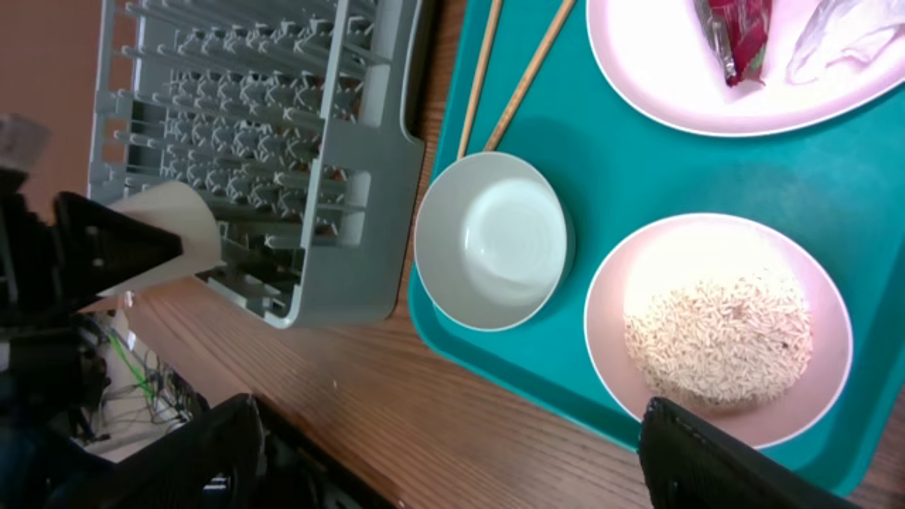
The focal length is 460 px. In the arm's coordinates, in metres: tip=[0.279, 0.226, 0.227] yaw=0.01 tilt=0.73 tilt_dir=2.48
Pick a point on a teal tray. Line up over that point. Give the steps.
Teal tray: at (812, 181)
Going straight down, the gripper lands at: (659, 310)
Offset right in the picture ~ 0.074 m
Offset up in the picture ~ 0.073 m
Picture right, in the arm's axes = (cos(yaw), sin(yaw)) = (cos(0.01), sin(0.01)) = (1.000, 0.010)
Picture up, in the arm's axes = (-sin(yaw), cos(yaw)) = (-0.010, 1.000)
Move = offset right * picture right + offset up * picture up = 0.074 * (1.000, 0.010) + 0.073 * (-0.010, 1.000) = (0.073, 0.074) m
Target = tip + move = (0.279, 0.226) + (0.073, 0.074) = (0.352, 0.300) m
Distance to move = sqrt(0.073**2 + 0.074**2) = 0.104 m
Lined up before moving (within 0.02 m)? 0.104 >= 0.02, so no
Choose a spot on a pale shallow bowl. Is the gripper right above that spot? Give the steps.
Pale shallow bowl: at (768, 424)
Going straight down, the gripper lands at: (659, 310)
Offset right in the picture ~ 0.055 m
Offset up in the picture ~ -0.051 m
Picture right, in the arm's axes = (cos(yaw), sin(yaw)) = (cos(0.01), sin(0.01)) = (1.000, 0.010)
Picture up, in the arm's axes = (-sin(yaw), cos(yaw)) = (-0.010, 1.000)
Move = offset right * picture right + offset up * picture up = 0.055 * (1.000, 0.010) + (-0.051) * (-0.010, 1.000) = (0.056, -0.050) m
Target = tip + move = (0.279, 0.226) + (0.056, -0.050) = (0.335, 0.176) m
Distance to move = sqrt(0.056**2 + (-0.050)**2) = 0.075 m
Lined up (within 0.02 m)? 0.075 >= 0.02, so no
